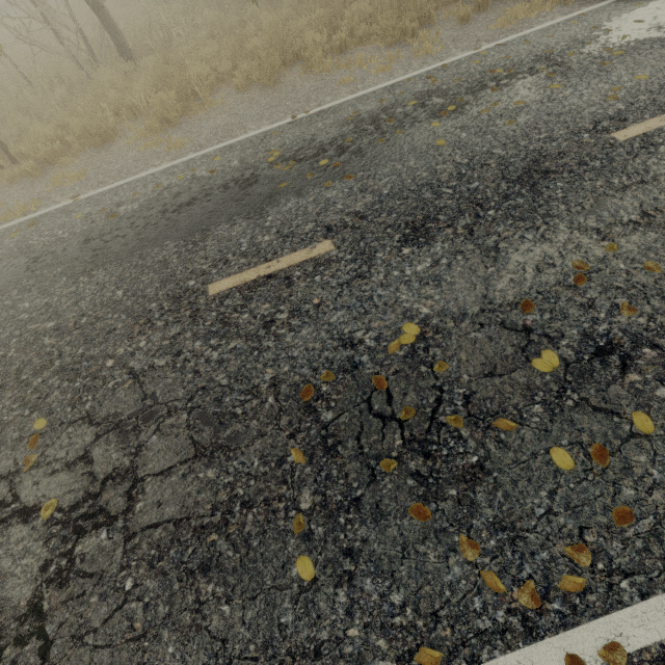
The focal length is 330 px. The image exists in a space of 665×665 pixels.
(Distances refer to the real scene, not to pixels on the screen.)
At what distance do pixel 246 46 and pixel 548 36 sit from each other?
6272 millimetres

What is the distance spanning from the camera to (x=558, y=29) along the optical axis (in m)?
5.76

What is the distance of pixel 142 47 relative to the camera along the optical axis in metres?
10.5

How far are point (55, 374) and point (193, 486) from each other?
7.22 feet

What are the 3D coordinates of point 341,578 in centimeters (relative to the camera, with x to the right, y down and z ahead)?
(6, 161, 218)

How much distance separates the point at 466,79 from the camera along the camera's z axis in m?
5.38

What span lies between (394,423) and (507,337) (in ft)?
3.99

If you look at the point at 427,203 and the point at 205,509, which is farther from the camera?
the point at 427,203

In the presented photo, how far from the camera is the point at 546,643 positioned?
1.87 meters

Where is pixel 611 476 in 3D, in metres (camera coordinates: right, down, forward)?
(1.84, 0.95, 2.19)

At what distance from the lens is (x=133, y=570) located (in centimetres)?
243

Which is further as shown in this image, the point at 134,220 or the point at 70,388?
the point at 134,220

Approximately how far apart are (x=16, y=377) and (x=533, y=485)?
505 cm

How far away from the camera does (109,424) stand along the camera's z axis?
3.09m

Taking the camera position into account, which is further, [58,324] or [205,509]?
[58,324]

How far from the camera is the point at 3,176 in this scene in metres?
7.14

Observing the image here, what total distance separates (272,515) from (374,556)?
2.52 feet

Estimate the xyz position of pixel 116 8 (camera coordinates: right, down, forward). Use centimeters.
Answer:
(-974, -1462, 1502)

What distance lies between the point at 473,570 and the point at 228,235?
4.17 metres

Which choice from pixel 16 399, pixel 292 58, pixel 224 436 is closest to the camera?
pixel 224 436

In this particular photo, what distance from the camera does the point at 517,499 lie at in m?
2.22

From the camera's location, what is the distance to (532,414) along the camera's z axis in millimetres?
2469

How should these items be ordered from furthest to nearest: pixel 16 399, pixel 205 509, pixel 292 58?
pixel 292 58 → pixel 16 399 → pixel 205 509
